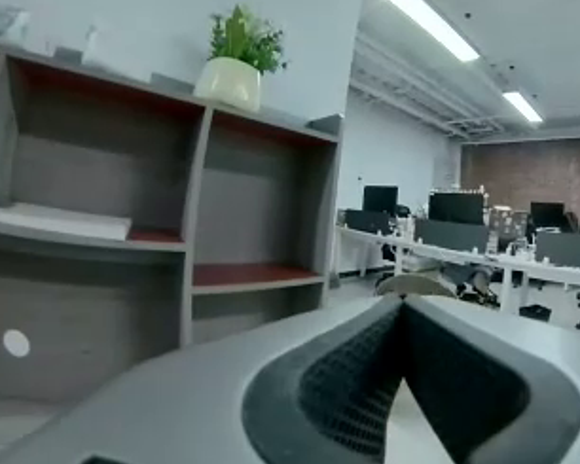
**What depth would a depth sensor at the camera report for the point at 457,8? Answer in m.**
1.61

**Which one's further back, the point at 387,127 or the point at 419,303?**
point at 387,127

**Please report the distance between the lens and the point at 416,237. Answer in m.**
2.70

